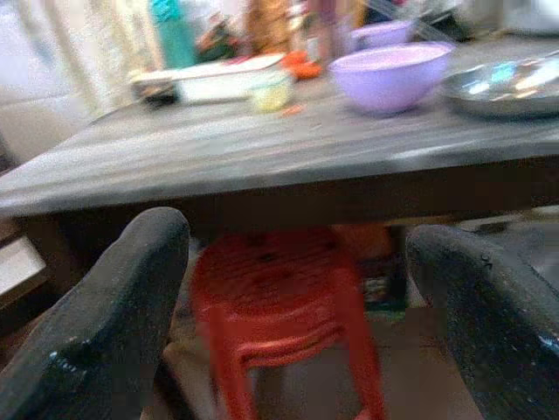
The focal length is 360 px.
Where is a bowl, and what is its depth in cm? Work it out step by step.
Position in the image: (390, 78)
Endpoints: (337, 87), (445, 71)
Size in pixels = √((445 − 337)² + (87 − 71)²) = 109 px
Real size ≈ 12.2 cm
Distance = focal length × real size / size in pixels = 360 × 12.2 / 109 = 40.3 cm
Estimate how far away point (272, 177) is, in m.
0.343
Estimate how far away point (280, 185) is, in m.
0.346
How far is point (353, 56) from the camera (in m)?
0.480
